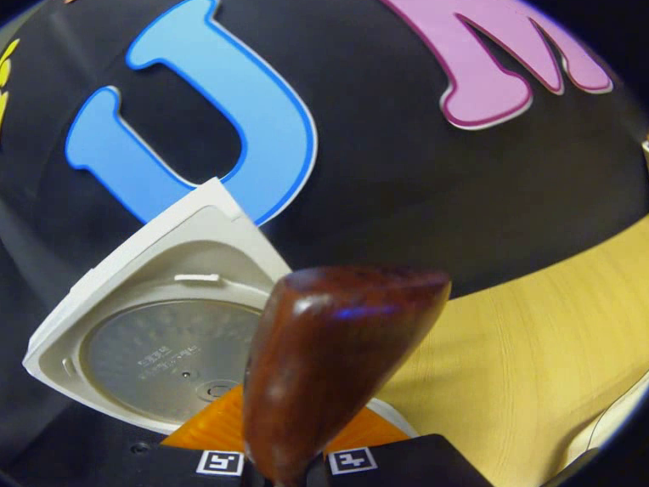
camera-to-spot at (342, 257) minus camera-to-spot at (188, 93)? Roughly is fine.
~6 in.
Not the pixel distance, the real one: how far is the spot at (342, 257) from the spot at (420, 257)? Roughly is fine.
~5 in.
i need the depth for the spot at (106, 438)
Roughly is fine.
~11 in.
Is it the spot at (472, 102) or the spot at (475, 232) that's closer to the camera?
The spot at (472, 102).
